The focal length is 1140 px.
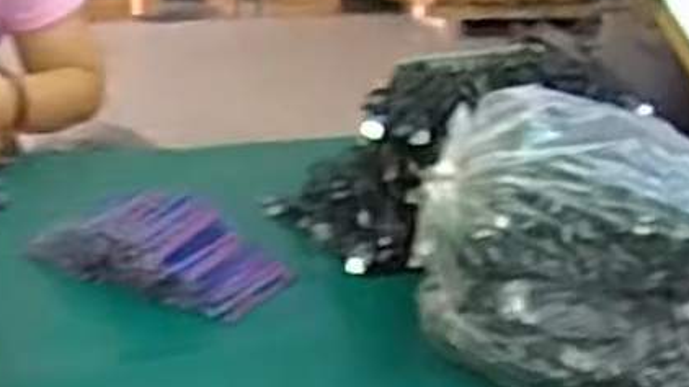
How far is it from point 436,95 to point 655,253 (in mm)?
271

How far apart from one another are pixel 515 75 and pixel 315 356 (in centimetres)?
29.9

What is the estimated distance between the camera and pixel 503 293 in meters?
0.815

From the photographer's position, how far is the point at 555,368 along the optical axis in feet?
2.627

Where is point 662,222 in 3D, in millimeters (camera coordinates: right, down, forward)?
(219, 20, 777)

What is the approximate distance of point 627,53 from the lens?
1.381 metres

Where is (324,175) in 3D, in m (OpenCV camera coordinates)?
(-0.019, -0.017, 1.076)

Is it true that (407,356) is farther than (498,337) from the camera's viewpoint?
Yes

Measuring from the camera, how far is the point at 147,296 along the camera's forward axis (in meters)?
0.919

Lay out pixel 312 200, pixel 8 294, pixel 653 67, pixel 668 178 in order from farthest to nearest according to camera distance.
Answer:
pixel 653 67 → pixel 312 200 → pixel 8 294 → pixel 668 178

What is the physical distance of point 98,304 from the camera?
89.8cm

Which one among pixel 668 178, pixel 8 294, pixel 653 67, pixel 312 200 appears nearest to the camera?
pixel 668 178

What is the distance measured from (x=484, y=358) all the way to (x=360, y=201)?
23.0cm

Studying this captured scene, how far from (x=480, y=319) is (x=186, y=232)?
0.262 meters

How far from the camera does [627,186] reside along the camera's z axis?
77.9cm

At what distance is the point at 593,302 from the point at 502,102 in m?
0.169

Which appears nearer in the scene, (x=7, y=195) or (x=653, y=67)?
(x=7, y=195)

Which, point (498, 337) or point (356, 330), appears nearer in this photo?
point (498, 337)

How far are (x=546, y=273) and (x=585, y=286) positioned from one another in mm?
29

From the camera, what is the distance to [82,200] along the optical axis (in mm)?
1062

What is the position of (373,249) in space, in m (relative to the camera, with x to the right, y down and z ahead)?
(0.025, 0.049, 0.994)

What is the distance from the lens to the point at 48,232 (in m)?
0.958

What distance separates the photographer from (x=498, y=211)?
79.8 cm
